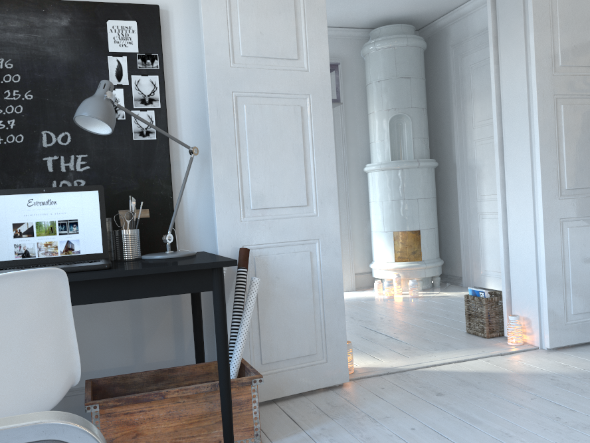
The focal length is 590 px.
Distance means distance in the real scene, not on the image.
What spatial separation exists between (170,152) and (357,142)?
12.8 feet

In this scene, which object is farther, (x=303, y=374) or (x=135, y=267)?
(x=303, y=374)

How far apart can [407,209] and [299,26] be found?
336 centimetres

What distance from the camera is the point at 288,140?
2.87m

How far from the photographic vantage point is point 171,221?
274 cm

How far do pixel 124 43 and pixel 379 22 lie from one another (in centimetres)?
410

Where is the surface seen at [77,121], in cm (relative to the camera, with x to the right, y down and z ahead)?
(-83, -38, 224)

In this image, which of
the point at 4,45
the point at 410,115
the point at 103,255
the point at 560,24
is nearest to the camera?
the point at 103,255

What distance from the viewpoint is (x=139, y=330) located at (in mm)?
2749

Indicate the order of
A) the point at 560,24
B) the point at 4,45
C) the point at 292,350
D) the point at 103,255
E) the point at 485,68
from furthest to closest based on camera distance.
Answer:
the point at 485,68 > the point at 560,24 > the point at 292,350 > the point at 4,45 > the point at 103,255

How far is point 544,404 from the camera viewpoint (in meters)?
2.60

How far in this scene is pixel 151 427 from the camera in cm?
218

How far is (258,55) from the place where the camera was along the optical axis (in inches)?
110

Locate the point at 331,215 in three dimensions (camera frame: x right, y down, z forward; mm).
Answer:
(183, -28, 2984)

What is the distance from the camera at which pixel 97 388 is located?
2397mm

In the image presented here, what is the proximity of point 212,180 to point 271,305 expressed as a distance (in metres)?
0.66

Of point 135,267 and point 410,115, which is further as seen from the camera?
point 410,115

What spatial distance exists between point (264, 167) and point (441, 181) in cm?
413

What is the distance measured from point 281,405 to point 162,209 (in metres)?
1.08

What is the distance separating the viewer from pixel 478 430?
235 centimetres

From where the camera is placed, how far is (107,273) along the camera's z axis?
1961 millimetres

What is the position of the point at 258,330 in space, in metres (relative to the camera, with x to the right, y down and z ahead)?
(-0.18, 0.52, 2.79)

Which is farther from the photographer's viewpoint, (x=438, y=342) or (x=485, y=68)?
(x=485, y=68)
